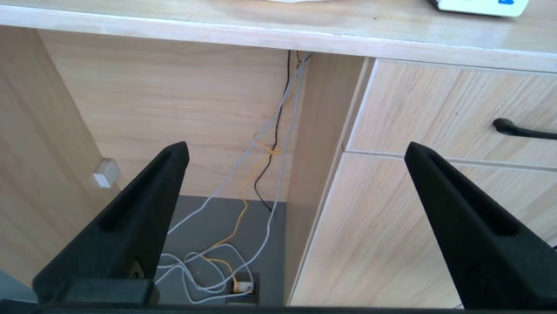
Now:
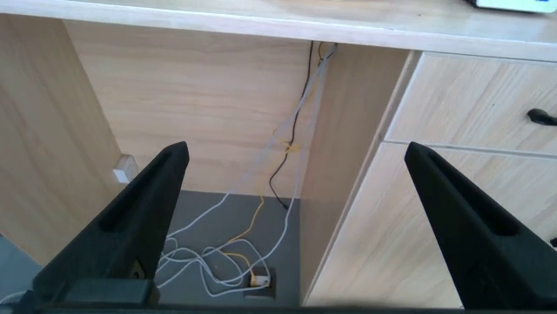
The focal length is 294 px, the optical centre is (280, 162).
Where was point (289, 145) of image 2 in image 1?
[271, 148]
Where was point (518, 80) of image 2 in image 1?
[479, 89]
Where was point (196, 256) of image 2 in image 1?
[178, 262]
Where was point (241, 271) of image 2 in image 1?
[224, 277]
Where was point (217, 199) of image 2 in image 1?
[200, 203]
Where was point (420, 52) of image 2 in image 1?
[374, 59]
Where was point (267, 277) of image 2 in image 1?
[250, 283]
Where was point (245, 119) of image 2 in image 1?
[227, 121]
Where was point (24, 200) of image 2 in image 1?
out of view
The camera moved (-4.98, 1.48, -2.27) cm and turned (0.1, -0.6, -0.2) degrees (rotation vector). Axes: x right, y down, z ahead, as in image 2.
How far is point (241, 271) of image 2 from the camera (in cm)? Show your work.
In image 1: (224, 277)
Lens distortion: small
Corrected for the turn = (224, 277) rotated by (-0.1, 0.6, 0.2) degrees = (227, 277)
Parallax in x = 227 - 241 = -14 px
Pixels from centre = 227 - 280 = -53 px
Depth = (focal length * move right - pixels from centre * move ahead) / parallax = (294 * (-4.98) - (-53) * (-2.27)) / (-14) = (-1464.12 - 120.31) / (-14) = -1584.43 / (-14) = 113.2 cm
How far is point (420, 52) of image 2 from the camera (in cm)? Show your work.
In image 1: (374, 59)
Lens distortion: small
Corrected for the turn = (374, 59) rotated by (-0.1, 0.6, 0.2) degrees = (378, 60)
Parallax in x = 378 - 420 = -42 px
Pixels from centre = 378 - 280 = 98 px
Depth = (focal length * move right - pixels from centre * move ahead) / parallax = (294 * (-4.98) - 98 * (-2.27)) / (-42) = (-1464.12 - (-222.46)) / (-42) = -1241.66 / (-42) = 29.6 cm
